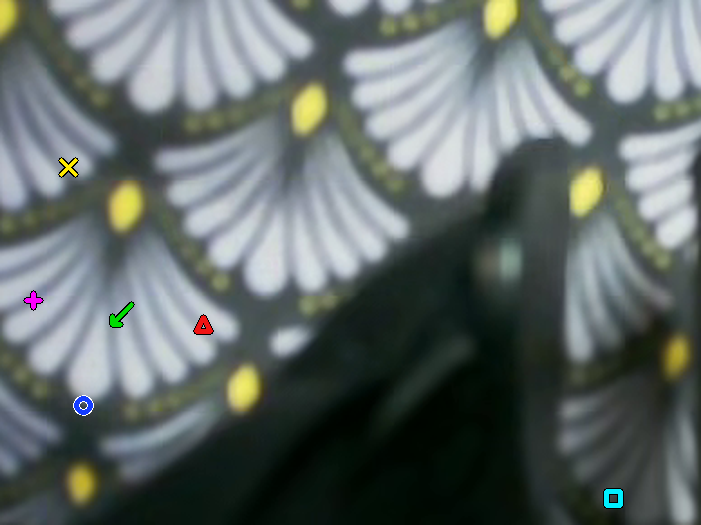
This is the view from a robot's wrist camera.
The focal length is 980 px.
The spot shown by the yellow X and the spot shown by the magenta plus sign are 1.9 centimetres apart.
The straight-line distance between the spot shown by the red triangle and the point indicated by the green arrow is 1.2 centimetres.
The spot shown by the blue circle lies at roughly 15.2 centimetres from the camera.
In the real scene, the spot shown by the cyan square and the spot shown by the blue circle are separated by 7.6 centimetres, point to point.
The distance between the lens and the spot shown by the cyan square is 14.5 centimetres.
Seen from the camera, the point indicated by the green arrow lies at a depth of 15.0 centimetres.
